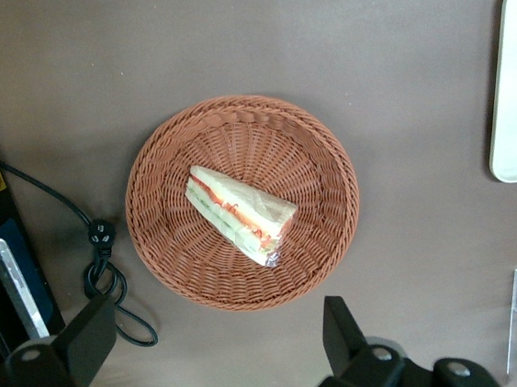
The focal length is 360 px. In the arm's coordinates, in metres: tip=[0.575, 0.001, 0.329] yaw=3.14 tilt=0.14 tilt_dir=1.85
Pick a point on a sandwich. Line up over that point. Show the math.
Sandwich: pixel (239, 212)
Spot straight below the gripper: (228, 156)
Error right in the picture ≈ 0.012 m
Error up in the picture ≈ -0.047 m
Picture right, in the arm's axes = (cos(yaw), sin(yaw)) = (cos(3.14), sin(3.14)) = (-1.000, 0.002)
Picture up, in the arm's axes = (-sin(yaw), cos(yaw)) = (-0.002, -1.000)
Move = error right × picture right + error up × picture up = 0.012 × (-1.000, 0.002) + (-0.047) × (-0.002, -1.000) = (-0.012, 0.047) m
Target = tip + move = (0.575, 0.001) + (-0.012, 0.047) = (0.563, 0.048) m
Distance to move = √((-0.012)² + 0.047²) = 0.049 m
Lined up to begin with (within 0.02 m)? 0.049 ≥ 0.02, so no
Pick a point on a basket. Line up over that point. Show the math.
Basket: pixel (155, 228)
Spot straight below the gripper: (228, 156)
Error right in the picture ≈ -0.100 m
Error up in the picture ≈ -0.095 m
Picture right, in the arm's axes = (cos(yaw), sin(yaw)) = (cos(3.14), sin(3.14)) = (-1.000, 0.002)
Picture up, in the arm's axes = (-sin(yaw), cos(yaw)) = (-0.002, -1.000)
Move = error right × picture right + error up × picture up = -0.100 × (-1.000, 0.002) + (-0.095) × (-0.002, -1.000) = (0.100, 0.095) m
Target = tip + move = (0.575, 0.001) + (0.100, 0.095) = (0.675, 0.096) m
Distance to move = √(0.100² + 0.095²) = 0.138 m
Lined up to begin with (within 0.02 m)? 0.138 ≥ 0.02, so no
